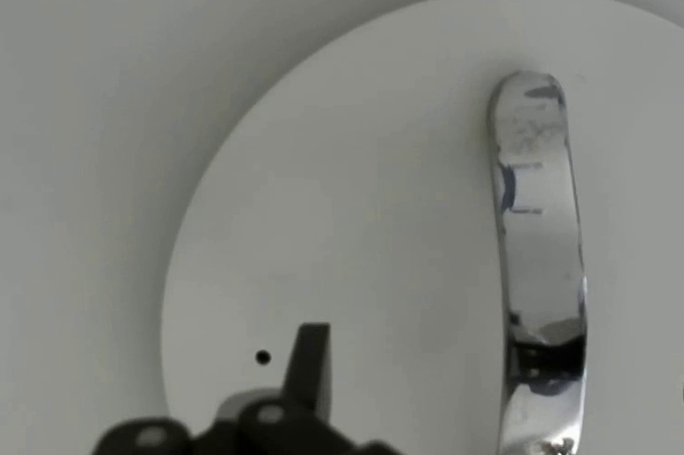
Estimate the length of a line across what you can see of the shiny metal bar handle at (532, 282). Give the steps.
Real size ~ 2.1 cm
Opposite edges: (503, 283), (585, 282)
Size in pixels = sqrt((585 - 503)**2 + (283 - 282)**2) = 82 px
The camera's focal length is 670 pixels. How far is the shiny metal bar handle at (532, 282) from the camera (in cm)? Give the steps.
Depth = focal length * real size / size in pixels = 670 * 2.1 / 82 = 17.2 cm
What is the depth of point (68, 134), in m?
0.194
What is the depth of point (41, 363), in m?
0.207
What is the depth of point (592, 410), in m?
0.206
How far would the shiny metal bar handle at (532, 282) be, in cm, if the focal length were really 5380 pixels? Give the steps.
Depth = focal length * real size / size in pixels = 5380 * 2.1 / 82 = 137.8 cm
